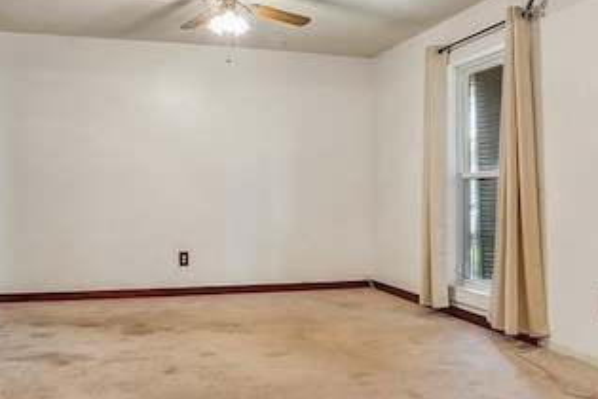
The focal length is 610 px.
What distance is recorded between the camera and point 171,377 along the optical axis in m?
3.11

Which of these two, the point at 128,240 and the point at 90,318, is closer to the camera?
the point at 90,318

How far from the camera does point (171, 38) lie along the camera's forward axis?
540cm

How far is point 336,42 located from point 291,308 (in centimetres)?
236

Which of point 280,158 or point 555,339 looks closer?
point 555,339

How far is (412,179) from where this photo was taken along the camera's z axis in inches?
208

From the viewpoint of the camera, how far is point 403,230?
5444 millimetres

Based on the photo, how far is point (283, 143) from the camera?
5.86 meters

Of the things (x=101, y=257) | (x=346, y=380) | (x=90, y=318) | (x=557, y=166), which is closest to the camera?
(x=346, y=380)

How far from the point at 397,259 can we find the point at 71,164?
300 cm

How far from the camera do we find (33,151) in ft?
17.5

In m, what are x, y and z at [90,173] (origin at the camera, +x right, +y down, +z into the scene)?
(-1.82, -0.22, 5.42)

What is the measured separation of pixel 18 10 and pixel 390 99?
315 centimetres

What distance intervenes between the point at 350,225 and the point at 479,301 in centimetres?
195

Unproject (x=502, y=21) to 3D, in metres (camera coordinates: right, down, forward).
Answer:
(1.32, -1.15, 3.93)

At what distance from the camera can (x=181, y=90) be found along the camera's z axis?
5.59m

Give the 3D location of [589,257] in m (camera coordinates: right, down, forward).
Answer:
(1.59, 0.32, 3.30)

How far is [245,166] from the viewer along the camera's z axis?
5.77m

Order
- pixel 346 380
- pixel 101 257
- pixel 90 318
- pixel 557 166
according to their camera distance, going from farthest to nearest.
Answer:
1. pixel 101 257
2. pixel 90 318
3. pixel 557 166
4. pixel 346 380

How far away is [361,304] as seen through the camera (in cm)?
510

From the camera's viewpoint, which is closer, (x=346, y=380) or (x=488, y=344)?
(x=346, y=380)

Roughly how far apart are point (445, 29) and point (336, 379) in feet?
9.56

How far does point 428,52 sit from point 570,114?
154 cm
